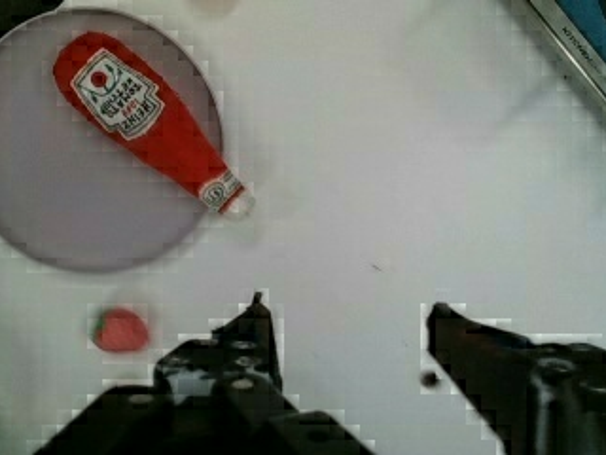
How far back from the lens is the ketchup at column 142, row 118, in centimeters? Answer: 50 cm
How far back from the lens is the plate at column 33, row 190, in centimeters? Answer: 54 cm
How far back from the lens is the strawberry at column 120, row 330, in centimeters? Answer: 54 cm
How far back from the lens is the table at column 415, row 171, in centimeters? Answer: 57 cm
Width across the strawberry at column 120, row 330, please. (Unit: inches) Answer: 2 in
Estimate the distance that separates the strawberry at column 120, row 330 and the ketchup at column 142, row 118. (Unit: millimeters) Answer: 195 mm
